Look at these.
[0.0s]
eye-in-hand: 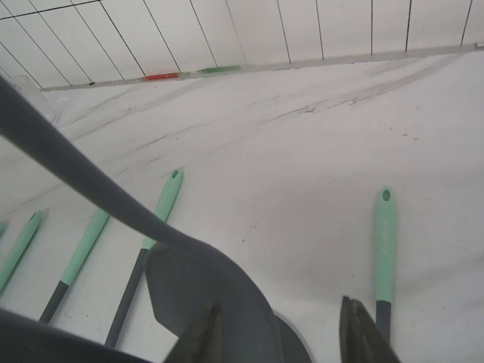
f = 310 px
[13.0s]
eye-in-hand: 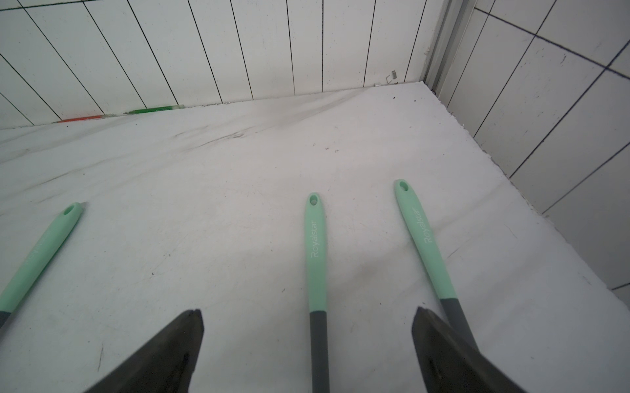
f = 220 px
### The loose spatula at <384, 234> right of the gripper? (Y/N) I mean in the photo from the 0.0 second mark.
Y

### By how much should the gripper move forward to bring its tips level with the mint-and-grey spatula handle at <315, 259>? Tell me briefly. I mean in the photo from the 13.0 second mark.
The axial distance from the jaws to the mint-and-grey spatula handle at <315, 259> is 8.1 centimetres.

